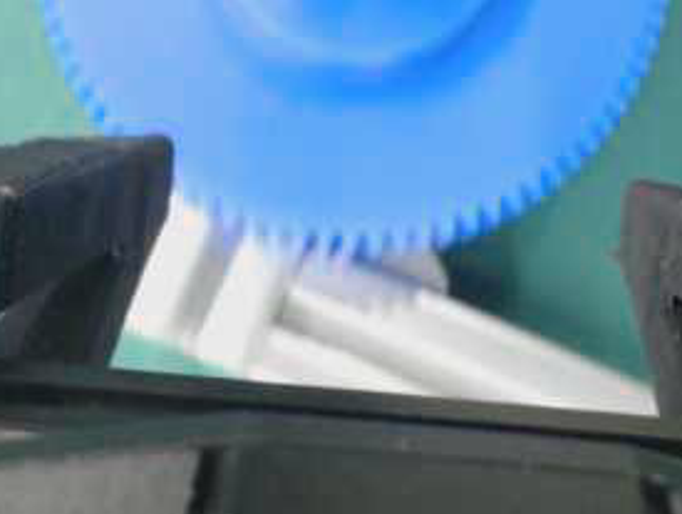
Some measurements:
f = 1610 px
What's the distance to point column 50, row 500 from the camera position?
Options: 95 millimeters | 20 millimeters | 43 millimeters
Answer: 95 millimeters
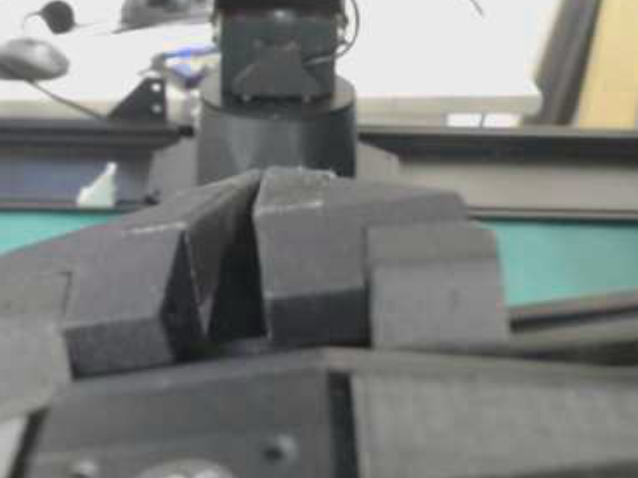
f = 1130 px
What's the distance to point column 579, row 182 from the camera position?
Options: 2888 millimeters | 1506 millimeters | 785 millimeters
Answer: 785 millimeters
